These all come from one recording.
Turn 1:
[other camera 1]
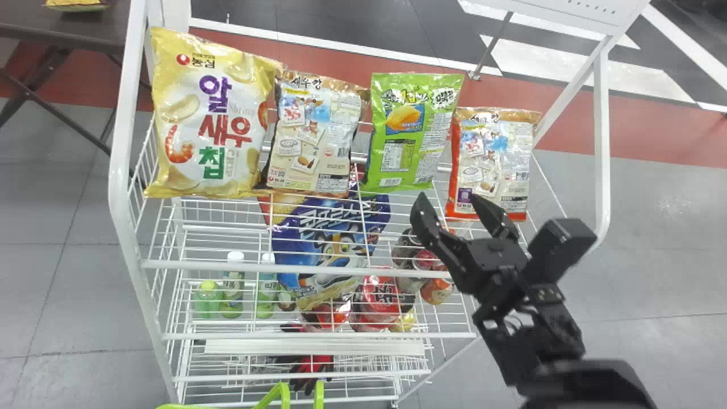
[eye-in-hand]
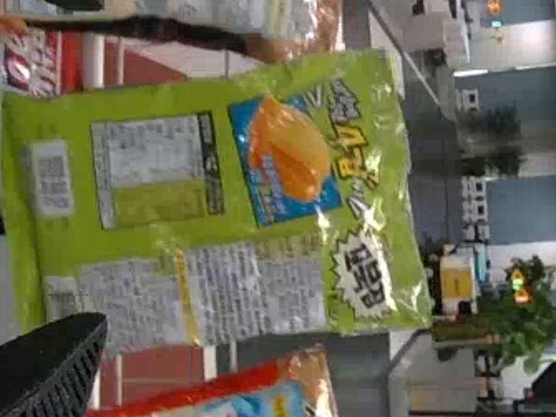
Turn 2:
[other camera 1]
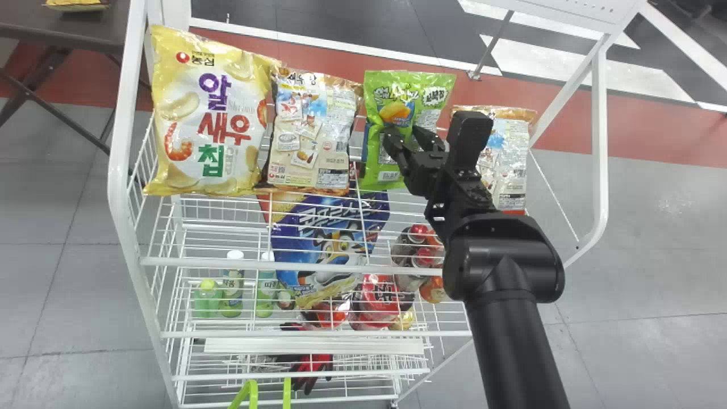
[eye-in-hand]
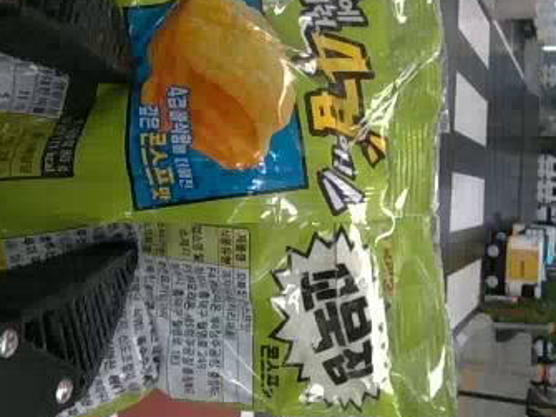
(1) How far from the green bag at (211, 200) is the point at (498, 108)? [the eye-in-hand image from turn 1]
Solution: 7.70 meters
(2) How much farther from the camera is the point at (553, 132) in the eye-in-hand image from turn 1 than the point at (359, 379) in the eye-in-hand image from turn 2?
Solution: 7.07 meters
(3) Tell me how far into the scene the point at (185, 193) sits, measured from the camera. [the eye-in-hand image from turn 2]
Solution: 0.18 meters
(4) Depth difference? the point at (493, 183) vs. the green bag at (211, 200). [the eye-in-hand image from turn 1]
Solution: 7.16 meters
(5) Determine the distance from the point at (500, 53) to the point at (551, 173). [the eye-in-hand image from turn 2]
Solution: 1.62 meters
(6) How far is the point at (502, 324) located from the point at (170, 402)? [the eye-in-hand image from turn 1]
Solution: 7.08 meters
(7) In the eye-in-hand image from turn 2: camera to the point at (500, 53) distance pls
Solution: 6.37 meters
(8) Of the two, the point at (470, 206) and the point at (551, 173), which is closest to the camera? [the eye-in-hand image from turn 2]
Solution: The point at (470, 206)
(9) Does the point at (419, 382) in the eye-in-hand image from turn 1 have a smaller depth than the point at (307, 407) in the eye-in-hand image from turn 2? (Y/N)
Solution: N
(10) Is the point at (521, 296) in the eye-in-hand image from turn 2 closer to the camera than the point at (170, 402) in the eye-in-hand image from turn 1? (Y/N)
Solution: N
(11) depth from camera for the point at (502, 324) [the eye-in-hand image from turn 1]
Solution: 6.90 meters
